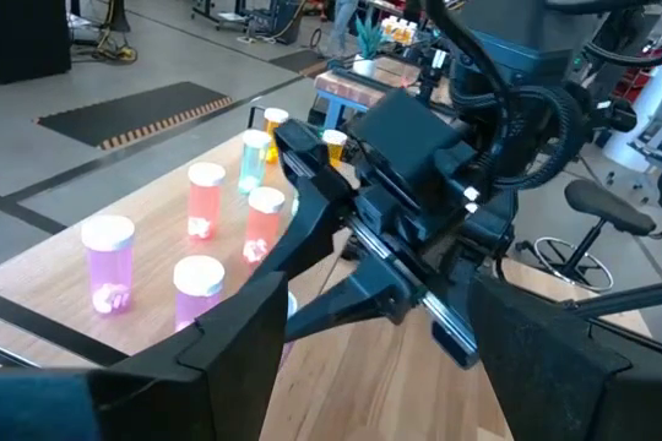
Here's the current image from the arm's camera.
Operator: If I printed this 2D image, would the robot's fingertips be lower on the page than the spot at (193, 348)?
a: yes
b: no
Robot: b
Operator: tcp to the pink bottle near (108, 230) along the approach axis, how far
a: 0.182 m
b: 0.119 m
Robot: b
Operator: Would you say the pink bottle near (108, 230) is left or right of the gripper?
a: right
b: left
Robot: b
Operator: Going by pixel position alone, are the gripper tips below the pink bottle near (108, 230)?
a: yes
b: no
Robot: a
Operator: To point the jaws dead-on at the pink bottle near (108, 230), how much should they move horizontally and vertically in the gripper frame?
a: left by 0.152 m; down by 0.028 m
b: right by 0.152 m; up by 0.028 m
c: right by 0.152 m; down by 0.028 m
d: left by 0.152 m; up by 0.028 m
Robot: a
